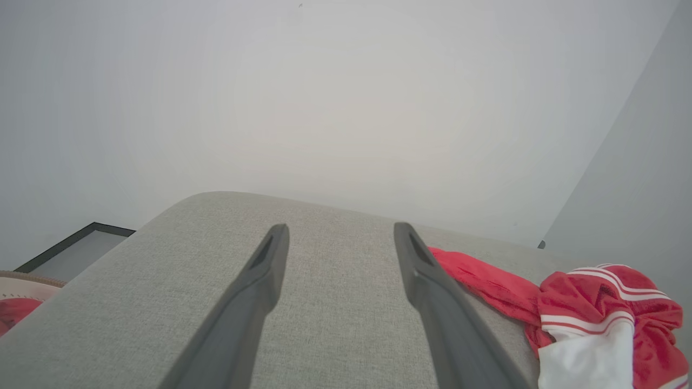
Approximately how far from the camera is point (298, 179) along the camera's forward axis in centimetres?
70.8

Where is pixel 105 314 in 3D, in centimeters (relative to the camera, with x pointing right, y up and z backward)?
(-23.1, -12.3, -24.1)

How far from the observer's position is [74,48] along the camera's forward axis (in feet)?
1.877

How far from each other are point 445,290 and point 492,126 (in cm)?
64.3

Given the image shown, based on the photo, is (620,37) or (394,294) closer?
(394,294)

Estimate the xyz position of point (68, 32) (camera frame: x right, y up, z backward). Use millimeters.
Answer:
(-630, 346, -556)

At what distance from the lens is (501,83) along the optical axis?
1.837 ft

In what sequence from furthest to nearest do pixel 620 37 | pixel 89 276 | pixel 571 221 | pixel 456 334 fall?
pixel 571 221, pixel 620 37, pixel 89 276, pixel 456 334

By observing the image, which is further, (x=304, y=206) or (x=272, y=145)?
(x=272, y=145)

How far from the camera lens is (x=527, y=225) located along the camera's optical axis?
0.739 m

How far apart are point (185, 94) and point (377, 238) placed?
567 millimetres

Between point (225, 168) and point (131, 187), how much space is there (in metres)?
0.324

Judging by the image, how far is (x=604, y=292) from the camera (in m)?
0.262

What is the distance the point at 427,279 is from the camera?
7.4 cm

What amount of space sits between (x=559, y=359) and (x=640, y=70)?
0.666 m

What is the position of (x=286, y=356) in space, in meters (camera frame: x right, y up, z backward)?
(-0.053, -0.149, -0.227)

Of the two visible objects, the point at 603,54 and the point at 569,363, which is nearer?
the point at 569,363

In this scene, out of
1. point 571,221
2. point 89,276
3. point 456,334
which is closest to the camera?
point 456,334

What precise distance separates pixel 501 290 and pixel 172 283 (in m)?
0.368

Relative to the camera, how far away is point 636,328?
0.745 feet

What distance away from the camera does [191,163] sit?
2.343 ft

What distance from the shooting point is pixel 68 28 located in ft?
1.808

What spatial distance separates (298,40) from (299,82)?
84mm
